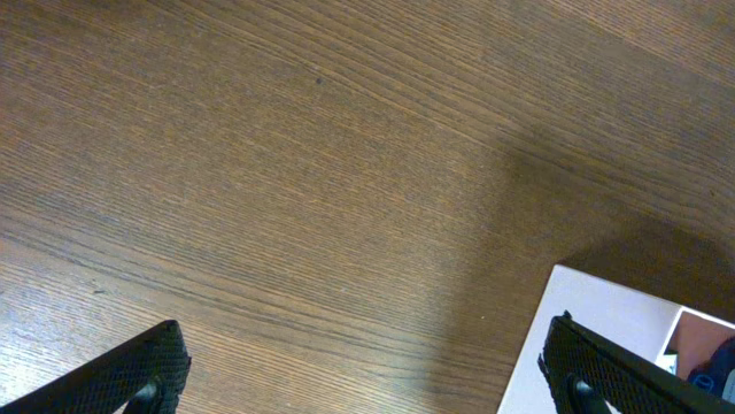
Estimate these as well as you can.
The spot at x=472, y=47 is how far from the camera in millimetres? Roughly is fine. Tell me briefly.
It's roughly 246mm from the lens.
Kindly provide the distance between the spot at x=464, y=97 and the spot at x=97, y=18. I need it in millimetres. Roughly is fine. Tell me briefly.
Around 232mm, point to point.
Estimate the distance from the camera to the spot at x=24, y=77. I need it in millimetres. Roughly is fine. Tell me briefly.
219mm or so.
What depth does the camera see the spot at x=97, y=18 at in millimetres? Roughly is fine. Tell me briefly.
Its depth is about 222mm.
